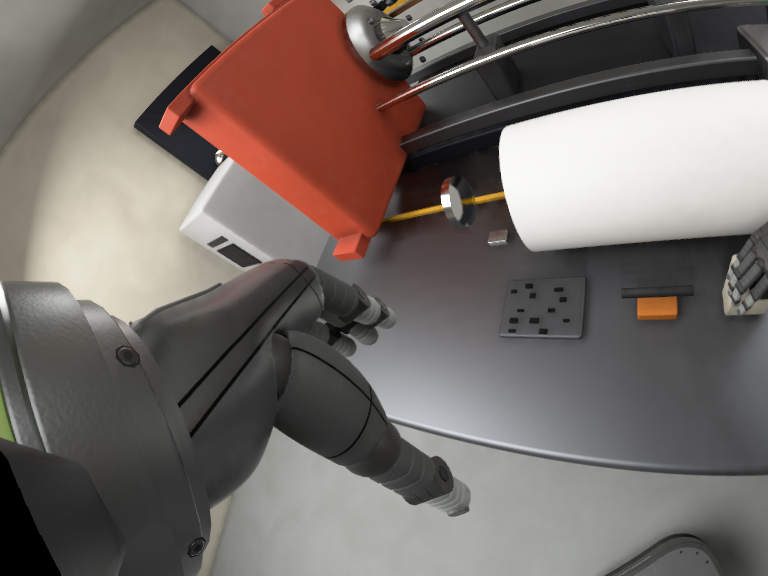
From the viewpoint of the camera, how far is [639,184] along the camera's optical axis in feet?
1.177

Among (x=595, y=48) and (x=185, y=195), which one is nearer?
(x=595, y=48)

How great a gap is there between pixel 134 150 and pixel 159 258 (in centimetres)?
77.4

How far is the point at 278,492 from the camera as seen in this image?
6.097ft

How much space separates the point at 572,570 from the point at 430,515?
0.644 meters

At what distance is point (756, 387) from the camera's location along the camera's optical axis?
26.4 centimetres

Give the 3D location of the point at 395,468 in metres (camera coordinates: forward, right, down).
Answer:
(0.089, 0.003, 0.051)

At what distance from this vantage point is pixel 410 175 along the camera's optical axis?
1093 millimetres

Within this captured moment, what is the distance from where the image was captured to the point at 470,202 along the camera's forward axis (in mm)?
687

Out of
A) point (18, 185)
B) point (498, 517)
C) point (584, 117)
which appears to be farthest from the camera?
point (18, 185)

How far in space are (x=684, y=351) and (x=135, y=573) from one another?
0.599 m

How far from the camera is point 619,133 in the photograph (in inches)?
14.22

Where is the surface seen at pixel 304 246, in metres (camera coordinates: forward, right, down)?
(2.026, -0.478, -0.250)

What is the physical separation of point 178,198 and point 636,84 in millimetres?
2478

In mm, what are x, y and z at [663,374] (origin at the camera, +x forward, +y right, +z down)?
(384, 417, 129)

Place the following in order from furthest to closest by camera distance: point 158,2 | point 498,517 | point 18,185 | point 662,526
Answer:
1. point 158,2
2. point 18,185
3. point 498,517
4. point 662,526

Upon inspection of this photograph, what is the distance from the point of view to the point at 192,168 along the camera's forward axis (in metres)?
2.049

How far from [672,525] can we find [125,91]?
362.1cm

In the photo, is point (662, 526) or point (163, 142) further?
point (163, 142)

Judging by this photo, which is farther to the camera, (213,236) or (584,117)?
(213,236)

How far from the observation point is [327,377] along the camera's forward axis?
0.251 ft

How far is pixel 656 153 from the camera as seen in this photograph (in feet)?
1.075

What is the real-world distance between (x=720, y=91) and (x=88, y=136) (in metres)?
2.791
